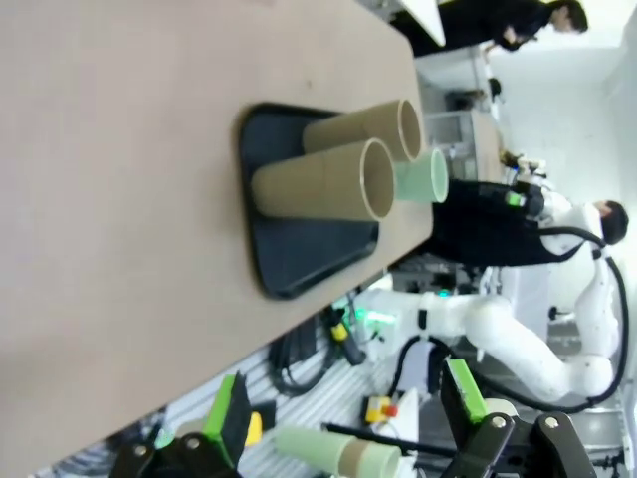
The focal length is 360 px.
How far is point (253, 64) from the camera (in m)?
0.435
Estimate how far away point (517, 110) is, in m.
4.290
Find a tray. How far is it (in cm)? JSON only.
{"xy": [297, 253], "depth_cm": 51.4}
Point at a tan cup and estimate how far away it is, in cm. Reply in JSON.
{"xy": [392, 121], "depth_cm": 42.6}
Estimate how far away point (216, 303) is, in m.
0.394
